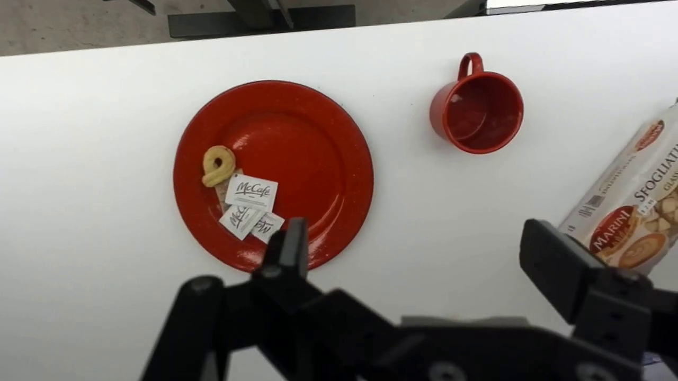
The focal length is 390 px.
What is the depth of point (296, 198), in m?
0.528
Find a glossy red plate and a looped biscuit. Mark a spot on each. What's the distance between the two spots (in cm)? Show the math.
Glossy red plate: at (318, 159), depth ~ 51.9 cm
Looped biscuit: at (214, 176), depth ~ 50.0 cm
Offset across the image ~ 13.4 cm
Depth offset = 51.9 - 50.0 = 1.9 cm
Total distance = sqrt(offset across the image**2 + depth offset**2) = sqrt(13.4**2 + 1.9**2) = 13.5 cm
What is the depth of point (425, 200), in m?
0.536
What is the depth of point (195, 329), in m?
0.090
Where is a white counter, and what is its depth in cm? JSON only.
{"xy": [106, 296], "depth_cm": 55.4}
